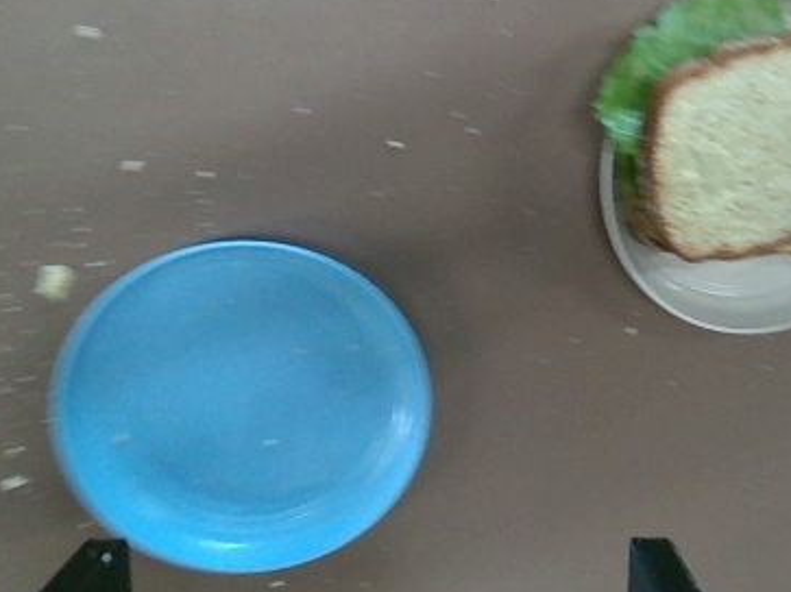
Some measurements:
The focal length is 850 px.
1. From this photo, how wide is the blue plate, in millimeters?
The blue plate: about 201 millimeters.
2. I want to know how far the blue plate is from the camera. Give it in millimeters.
472 millimeters, roughly.
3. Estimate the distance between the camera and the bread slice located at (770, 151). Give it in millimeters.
The bread slice located at (770, 151) sits about 433 millimeters away.
